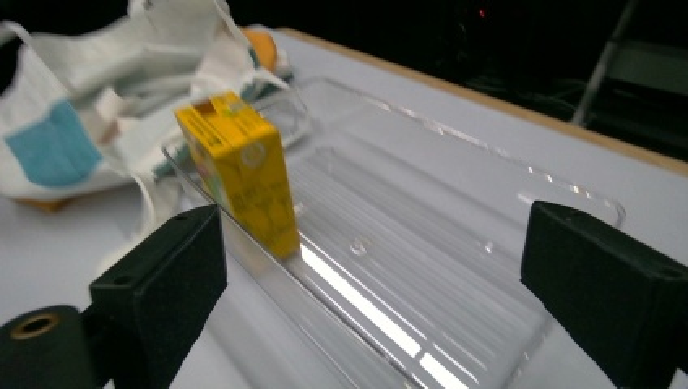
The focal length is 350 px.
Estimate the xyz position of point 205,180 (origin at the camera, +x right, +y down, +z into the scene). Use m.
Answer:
(-0.092, -0.009, 0.235)

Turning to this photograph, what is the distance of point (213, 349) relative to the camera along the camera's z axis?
0.224 m

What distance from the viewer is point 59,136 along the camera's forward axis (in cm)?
29.0

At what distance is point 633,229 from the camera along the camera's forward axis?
0.291 meters

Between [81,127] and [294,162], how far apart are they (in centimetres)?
18.4

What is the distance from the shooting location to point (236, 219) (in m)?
0.213

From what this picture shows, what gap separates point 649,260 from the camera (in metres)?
0.065

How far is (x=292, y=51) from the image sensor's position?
0.602 metres

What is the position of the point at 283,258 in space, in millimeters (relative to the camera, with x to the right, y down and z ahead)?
(-47, 50, 275)

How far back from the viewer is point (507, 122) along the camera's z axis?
414mm

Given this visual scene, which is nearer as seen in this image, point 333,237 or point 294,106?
point 333,237

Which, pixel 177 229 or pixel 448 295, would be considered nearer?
pixel 177 229

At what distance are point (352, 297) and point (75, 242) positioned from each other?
24.0cm

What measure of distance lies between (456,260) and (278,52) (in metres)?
0.371

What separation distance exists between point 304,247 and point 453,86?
0.360 m

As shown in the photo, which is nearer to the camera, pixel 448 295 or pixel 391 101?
pixel 448 295

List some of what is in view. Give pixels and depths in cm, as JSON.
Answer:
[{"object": "carton", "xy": [239, 182], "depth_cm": 20.1}, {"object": "tray", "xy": [422, 243], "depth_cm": 28.5}]

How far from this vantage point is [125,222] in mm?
311
